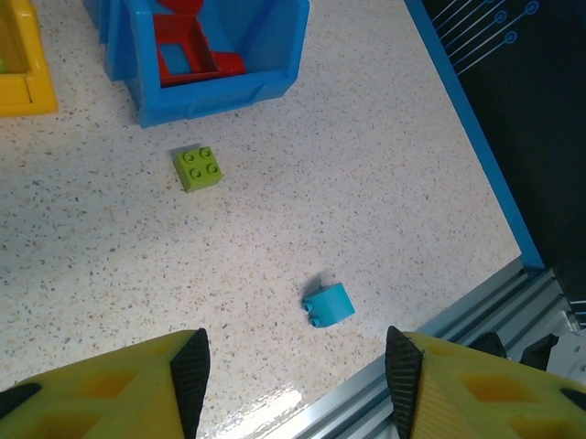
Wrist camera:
- Horizontal direction for moving the blue bin at (215,91) to the light-blue brick at (328,305)? (left/right)
- right
- From the camera's view, does the light-blue brick at (328,305) sit to the right or to the left of the olive-green brick at (199,168)?
- right
